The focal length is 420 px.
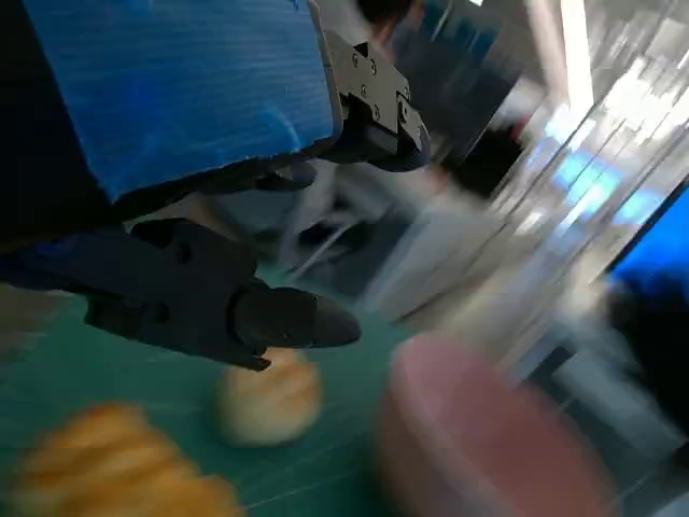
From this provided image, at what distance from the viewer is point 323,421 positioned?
35.8cm

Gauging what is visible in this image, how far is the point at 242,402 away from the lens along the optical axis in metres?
0.30

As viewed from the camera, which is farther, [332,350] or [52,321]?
[332,350]

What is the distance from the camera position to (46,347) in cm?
28.5

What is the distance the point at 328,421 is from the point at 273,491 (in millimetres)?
87

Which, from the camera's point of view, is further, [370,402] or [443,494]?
[370,402]

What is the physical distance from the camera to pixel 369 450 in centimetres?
35.7

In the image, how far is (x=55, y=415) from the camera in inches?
9.92

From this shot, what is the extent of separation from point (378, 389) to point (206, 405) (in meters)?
0.18

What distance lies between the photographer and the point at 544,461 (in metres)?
0.39

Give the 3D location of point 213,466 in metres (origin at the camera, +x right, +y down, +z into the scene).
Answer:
(-0.085, 0.135, 0.276)

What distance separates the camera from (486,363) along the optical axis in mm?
444

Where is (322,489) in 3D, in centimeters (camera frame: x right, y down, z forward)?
(-1.5, 16.5, 30.3)

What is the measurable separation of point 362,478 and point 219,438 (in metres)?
0.12

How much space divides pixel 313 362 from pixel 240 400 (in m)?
0.13

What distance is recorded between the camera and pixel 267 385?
300 millimetres

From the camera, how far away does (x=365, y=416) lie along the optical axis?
1.278 feet

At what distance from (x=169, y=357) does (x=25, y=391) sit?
0.313ft

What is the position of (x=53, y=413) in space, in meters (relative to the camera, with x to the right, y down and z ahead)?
(-0.175, 0.092, 0.252)

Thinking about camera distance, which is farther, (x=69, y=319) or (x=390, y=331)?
(x=390, y=331)

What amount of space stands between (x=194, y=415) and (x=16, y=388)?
10.8 cm
